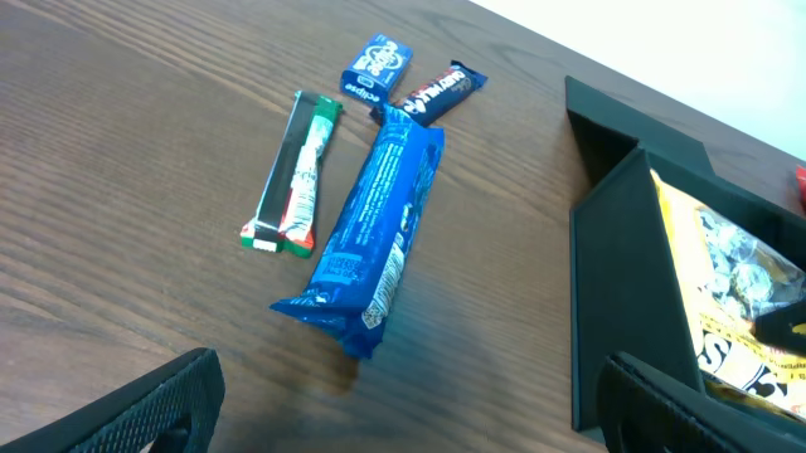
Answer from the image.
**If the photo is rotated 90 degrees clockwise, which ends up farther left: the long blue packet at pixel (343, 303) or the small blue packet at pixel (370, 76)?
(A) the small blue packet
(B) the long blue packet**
B

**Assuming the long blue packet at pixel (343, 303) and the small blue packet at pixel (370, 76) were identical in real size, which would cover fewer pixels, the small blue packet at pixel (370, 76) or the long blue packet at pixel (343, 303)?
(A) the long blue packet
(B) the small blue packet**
B

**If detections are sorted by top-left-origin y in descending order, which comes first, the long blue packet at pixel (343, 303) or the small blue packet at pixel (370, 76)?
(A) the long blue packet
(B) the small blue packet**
A

